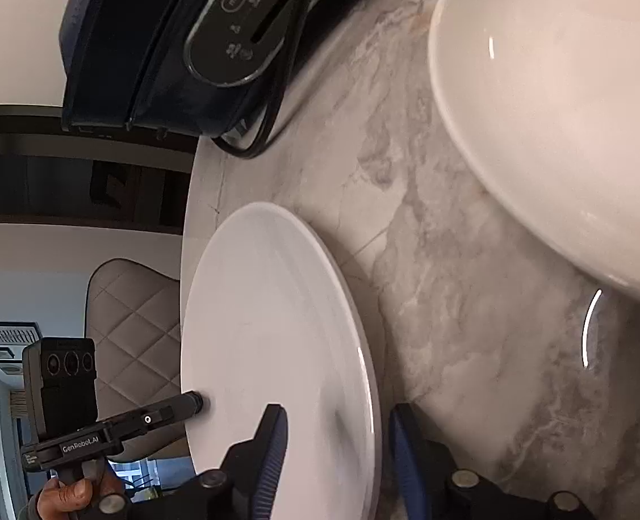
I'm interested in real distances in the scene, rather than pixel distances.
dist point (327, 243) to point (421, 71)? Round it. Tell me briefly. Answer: Around 10 cm.
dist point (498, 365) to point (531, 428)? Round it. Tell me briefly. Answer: Around 2 cm.
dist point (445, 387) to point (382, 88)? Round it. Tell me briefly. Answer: Around 14 cm.
